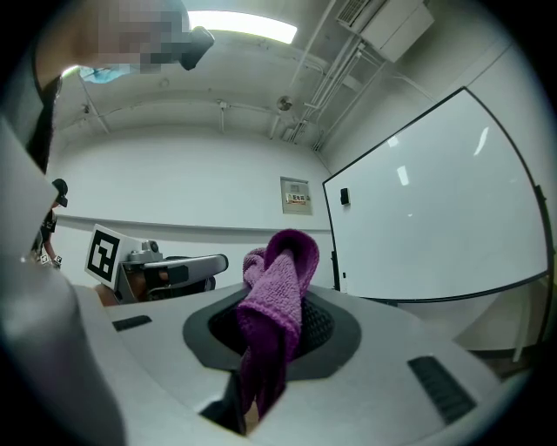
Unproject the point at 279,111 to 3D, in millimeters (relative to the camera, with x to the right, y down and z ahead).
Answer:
(65, -1510, 1530)

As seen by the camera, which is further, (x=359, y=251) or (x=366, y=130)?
(x=366, y=130)

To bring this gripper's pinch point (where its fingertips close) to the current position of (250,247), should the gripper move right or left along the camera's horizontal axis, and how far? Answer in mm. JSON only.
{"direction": "left", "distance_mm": 294}

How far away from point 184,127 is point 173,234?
1.637 metres

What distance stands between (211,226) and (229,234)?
251 millimetres

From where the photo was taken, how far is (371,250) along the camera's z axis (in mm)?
664

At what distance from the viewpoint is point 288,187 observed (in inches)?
71.46

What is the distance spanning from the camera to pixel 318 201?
6.174 ft

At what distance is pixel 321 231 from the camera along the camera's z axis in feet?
5.890

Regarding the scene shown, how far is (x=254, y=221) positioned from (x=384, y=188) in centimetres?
125.6

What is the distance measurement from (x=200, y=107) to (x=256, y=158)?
1135 mm

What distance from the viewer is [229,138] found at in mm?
1730

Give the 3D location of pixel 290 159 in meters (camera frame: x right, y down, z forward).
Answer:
(0.237, -0.933, 1.954)

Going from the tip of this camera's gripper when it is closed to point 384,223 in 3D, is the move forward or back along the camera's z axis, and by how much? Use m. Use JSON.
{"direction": "forward", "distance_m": 0.504}

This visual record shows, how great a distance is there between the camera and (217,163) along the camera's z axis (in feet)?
5.102

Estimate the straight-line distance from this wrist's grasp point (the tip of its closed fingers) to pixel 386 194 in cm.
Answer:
82.9

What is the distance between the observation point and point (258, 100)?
1.452m

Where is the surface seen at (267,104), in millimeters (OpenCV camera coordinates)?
(-107, -1631, 1525)

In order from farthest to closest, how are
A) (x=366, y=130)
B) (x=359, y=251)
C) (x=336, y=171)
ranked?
(x=336, y=171) > (x=366, y=130) > (x=359, y=251)

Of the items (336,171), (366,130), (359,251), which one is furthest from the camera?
(336,171)

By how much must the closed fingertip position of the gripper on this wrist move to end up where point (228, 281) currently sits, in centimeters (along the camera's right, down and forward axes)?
(-51.6, 65.0, 123.7)

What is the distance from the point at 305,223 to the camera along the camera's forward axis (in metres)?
1.705

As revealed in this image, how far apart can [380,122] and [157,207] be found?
281.8 centimetres

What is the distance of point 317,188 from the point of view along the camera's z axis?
1.946 meters

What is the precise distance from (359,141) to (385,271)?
1.718 metres

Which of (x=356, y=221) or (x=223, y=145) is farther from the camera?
(x=223, y=145)
